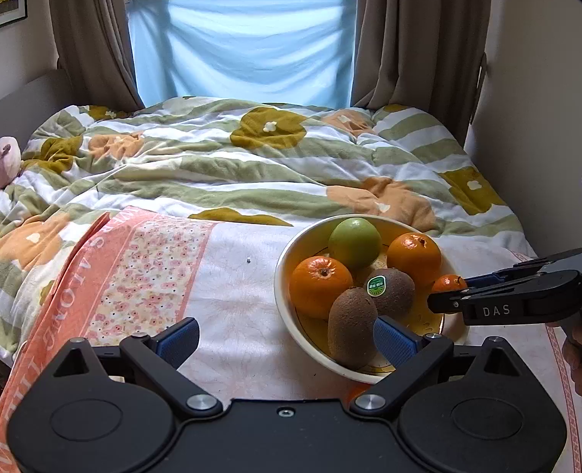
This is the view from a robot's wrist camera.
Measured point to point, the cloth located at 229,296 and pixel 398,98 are 1146 mm apart.
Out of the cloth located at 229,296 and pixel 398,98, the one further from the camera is pixel 398,98.
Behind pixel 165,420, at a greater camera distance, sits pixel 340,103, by 1336 mm.
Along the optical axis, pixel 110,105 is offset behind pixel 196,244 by 881 mm.
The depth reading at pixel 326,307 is 243 mm.
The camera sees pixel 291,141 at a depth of 855 mm.
